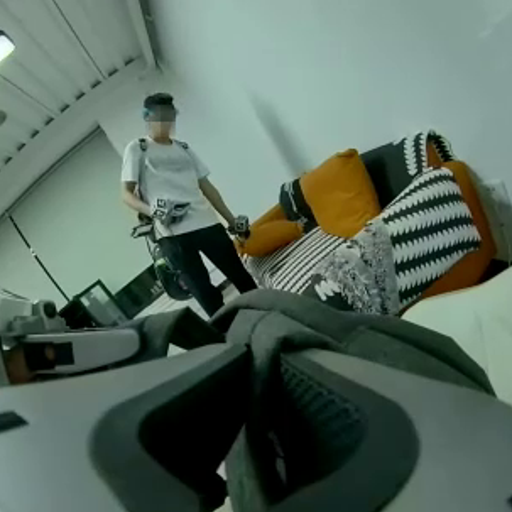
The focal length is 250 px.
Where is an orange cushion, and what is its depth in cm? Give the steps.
Position in the image: (269, 237)
Endpoints: (240, 246), (300, 226)
Size in pixels = √((300 − 240)² + (246 − 226)²) = 63 px
True size ≈ 44.8 cm
Depth = focal length × true size / size in pixels = 250 × 44.8 / 63 = 177.8 cm
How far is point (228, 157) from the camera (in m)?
2.935
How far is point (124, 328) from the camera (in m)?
0.201
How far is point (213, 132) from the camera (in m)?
2.839
